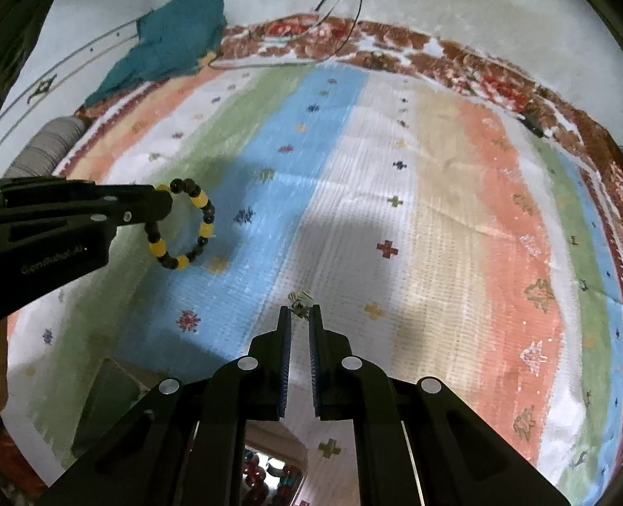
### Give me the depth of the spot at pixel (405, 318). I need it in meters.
0.189

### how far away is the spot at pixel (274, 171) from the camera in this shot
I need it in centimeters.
27.6

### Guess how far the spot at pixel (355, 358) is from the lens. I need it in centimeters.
8.0

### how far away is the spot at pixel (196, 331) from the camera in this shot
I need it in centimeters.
18.7

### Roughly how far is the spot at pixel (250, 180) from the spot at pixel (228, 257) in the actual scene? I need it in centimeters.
10.0

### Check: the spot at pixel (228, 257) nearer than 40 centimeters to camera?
yes

